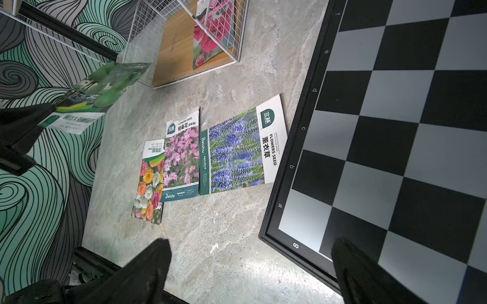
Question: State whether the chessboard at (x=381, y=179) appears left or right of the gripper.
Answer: Right.

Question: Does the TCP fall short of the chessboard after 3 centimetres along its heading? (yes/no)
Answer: Yes.

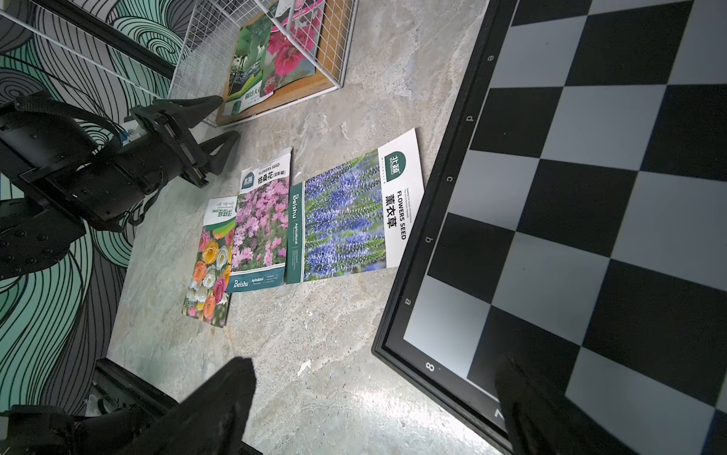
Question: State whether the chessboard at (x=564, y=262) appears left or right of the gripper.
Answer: Right.

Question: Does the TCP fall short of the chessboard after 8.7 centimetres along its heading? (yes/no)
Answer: No.

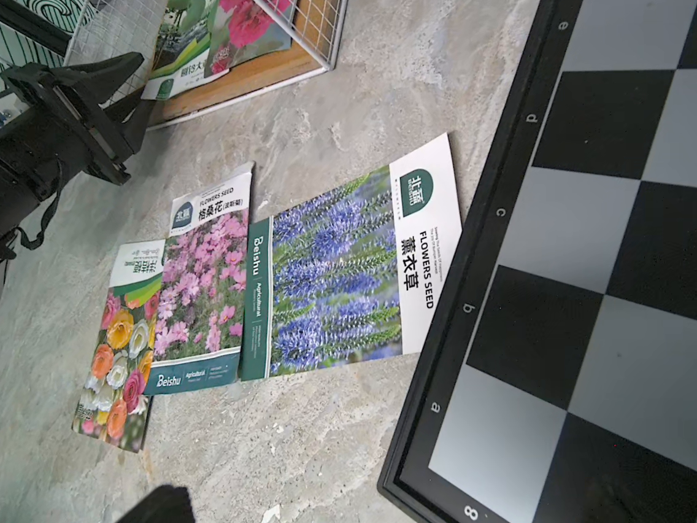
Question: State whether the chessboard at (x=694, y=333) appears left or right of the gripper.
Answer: Right.

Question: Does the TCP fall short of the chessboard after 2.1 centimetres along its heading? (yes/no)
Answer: Yes.

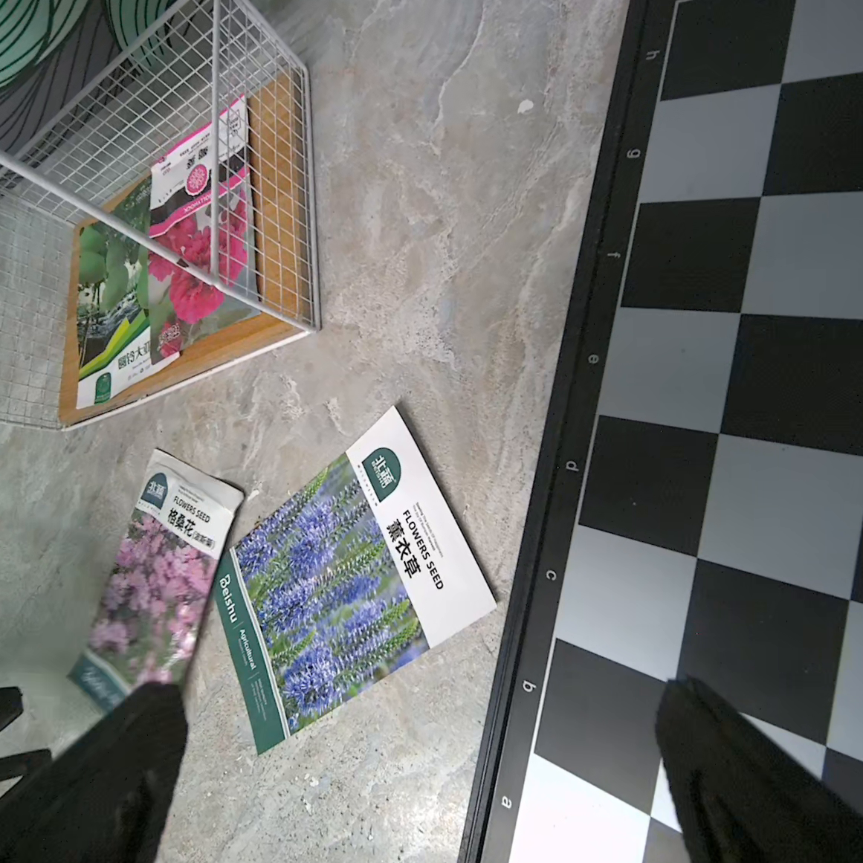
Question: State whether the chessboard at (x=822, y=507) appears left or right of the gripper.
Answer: Right.

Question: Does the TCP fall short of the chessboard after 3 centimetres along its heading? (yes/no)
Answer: Yes.

